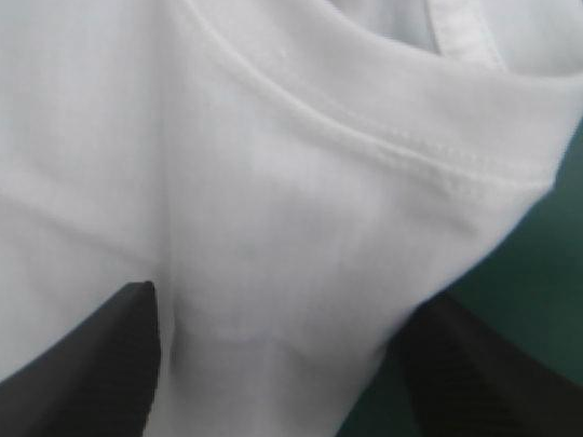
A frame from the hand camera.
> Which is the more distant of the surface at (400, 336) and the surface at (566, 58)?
The surface at (400, 336).
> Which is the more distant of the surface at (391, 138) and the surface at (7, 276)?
The surface at (7, 276).
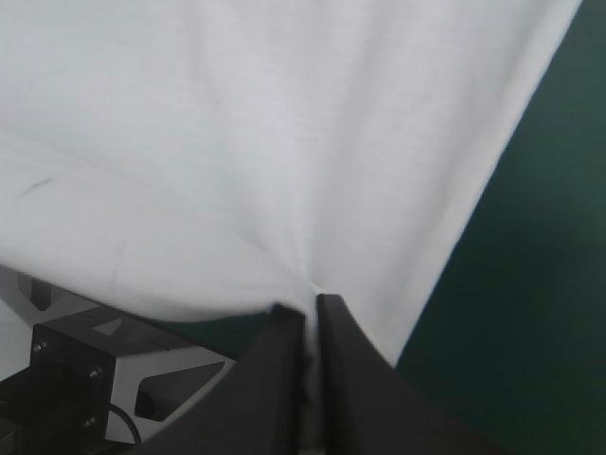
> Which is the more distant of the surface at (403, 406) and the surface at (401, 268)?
The surface at (401, 268).
